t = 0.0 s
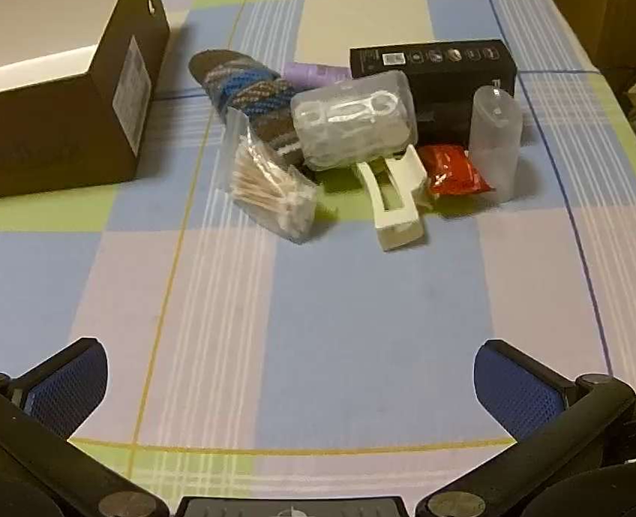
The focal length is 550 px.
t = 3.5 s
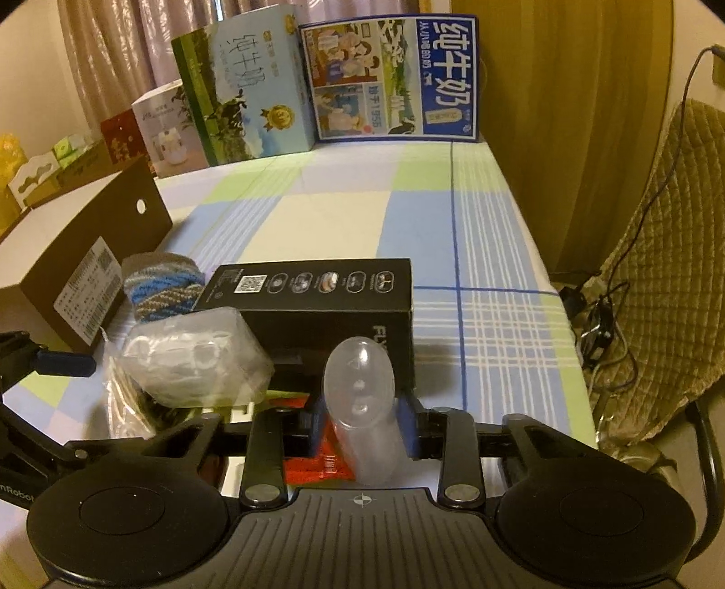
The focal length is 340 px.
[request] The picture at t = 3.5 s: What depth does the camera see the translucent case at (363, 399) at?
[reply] 13cm
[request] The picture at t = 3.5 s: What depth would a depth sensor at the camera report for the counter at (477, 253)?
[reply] 31cm
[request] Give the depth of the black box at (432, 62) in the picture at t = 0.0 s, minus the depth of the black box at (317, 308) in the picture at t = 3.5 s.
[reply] 23cm
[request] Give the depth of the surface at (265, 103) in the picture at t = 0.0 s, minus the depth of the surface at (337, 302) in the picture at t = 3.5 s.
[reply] 28cm
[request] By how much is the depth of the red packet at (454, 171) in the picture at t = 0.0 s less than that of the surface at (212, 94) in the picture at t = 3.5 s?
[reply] 7cm
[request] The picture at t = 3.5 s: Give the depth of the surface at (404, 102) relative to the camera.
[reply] 49cm
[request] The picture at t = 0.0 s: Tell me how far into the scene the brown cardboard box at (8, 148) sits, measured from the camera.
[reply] 43cm
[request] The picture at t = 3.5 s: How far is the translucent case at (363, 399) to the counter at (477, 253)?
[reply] 23cm
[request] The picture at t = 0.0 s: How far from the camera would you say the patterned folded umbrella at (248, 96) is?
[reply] 45cm
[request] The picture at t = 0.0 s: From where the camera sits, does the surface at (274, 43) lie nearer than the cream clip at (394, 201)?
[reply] no
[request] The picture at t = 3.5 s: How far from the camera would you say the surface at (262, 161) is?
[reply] 55cm
